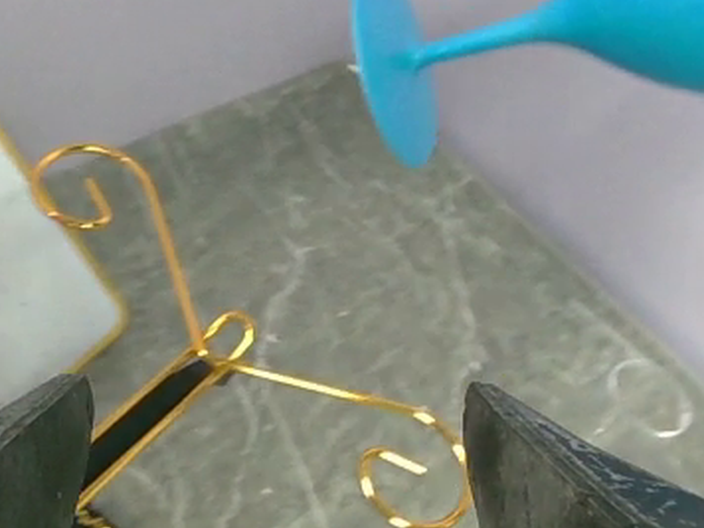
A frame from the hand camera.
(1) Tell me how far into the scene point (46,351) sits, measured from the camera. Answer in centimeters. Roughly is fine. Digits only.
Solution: 56
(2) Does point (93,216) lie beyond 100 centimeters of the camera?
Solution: Nope.
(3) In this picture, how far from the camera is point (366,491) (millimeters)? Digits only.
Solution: 608
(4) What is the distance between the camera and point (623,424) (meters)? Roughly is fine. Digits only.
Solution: 0.74
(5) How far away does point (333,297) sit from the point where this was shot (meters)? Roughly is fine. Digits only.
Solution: 0.73
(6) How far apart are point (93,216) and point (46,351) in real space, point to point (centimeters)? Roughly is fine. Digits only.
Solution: 18
